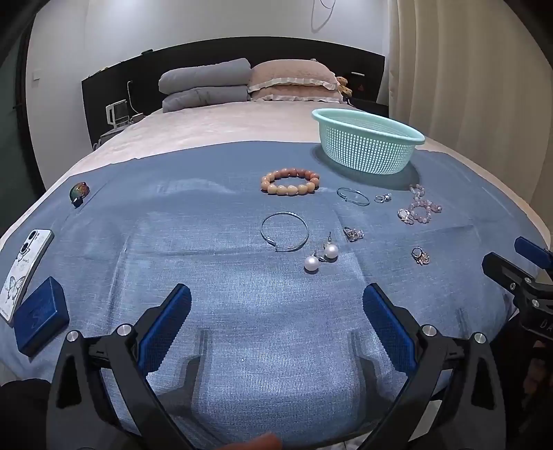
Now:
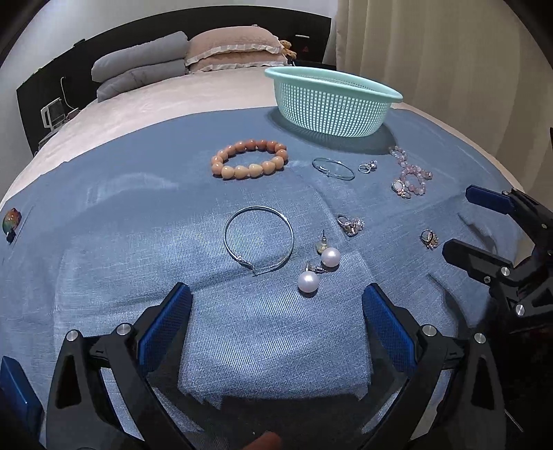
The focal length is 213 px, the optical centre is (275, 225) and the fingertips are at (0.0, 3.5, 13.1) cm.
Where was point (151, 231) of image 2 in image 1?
[210, 216]
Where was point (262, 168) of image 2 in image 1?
[298, 189]
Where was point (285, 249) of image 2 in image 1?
[301, 240]
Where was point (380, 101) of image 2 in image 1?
[406, 144]
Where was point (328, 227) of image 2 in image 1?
[335, 233]
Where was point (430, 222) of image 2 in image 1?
[426, 244]
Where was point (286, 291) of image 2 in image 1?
[296, 266]
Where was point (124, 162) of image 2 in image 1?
[192, 169]
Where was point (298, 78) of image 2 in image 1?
[337, 123]
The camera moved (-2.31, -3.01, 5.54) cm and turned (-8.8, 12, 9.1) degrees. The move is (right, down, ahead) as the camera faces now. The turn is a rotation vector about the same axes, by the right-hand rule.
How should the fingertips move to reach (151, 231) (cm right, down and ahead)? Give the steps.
Same point in image 1: (210, 216)
Lens distortion: noticeable, but triangulation still works here
Corrected for the turn = (210, 216) rotated by (8.8, -12, -9.1) degrees = (152, 196)
Shift in y = 196 − 231 = -35 px
Pixels from centre = 196 − 225 = -29 px
Depth = (focal length × move down − pixels from centre × move ahead) / shift = (213 × (-3.01) − (-29) × 5.54) / (-35) = (-641.13 − (-160.66)) / (-35) = -480.47 / (-35) = 13.7 cm
Right of the camera ≈ -9.1 cm
Down from the camera ≈ 0.4 cm
From the fingertips = (right, down, depth) − fingertips = (-9.1, 0.4, 13.7) − (0.0, 3.5, 13.1) = (-9.1, -3.1, 0.6) cm
Between the fingers? no
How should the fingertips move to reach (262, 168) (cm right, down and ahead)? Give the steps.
Same point in image 1: (298, 189)
Lens distortion: small
Corrected for the turn = (298, 189) rotated by (8.8, -12, -9.1) degrees = (244, 154)
Shift in x = 244 − 262 = -18 px
Pixels from centre = 244 − 275 = -31 px
Depth = (focal length × move right − pixels from centre × move ahead) / shift = (213 × (-2.31) − (-31) × 5.54) / (-18) = (-492.03 − (-171.74)) / (-18) = -320.29 / (-18) = 17.8 cm
Right of the camera ≈ -1.1 cm
Down from the camera ≈ -5.0 cm
From the fingertips = (right, down, depth) − fingertips = (-1.1, -5.0, 17.8) − (0.0, 3.5, 13.1) = (-1.1, -8.5, 4.7) cm
Between the fingers? no
